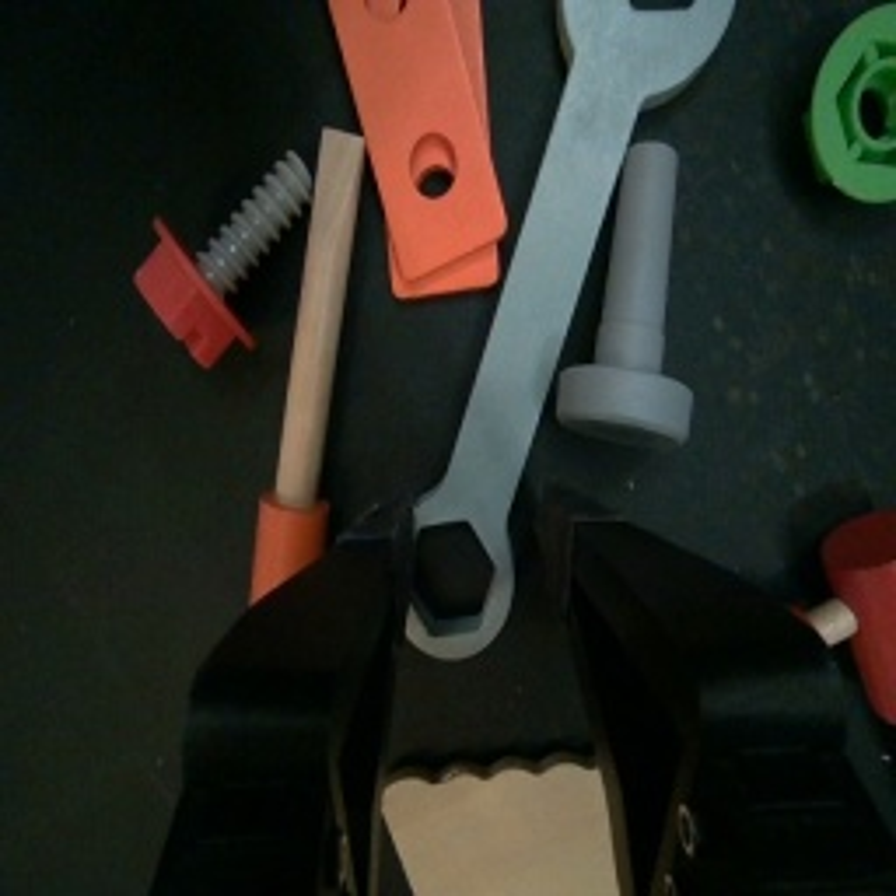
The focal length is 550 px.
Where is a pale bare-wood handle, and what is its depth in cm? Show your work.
Location: (341, 166)
Edge pixels: (300, 316), (341, 322)
Apparent size = sqrt((341 - 300)^2 + (322 - 316)^2) = 41 px
Real size ≈ 1.1 cm
Depth = focal length * real size / apparent size = 550 * 1.1 / 41 = 14.8 cm
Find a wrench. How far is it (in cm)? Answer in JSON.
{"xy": [624, 61], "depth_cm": 13.8}
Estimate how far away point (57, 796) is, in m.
0.18
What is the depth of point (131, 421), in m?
0.17
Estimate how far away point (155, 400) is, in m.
0.17
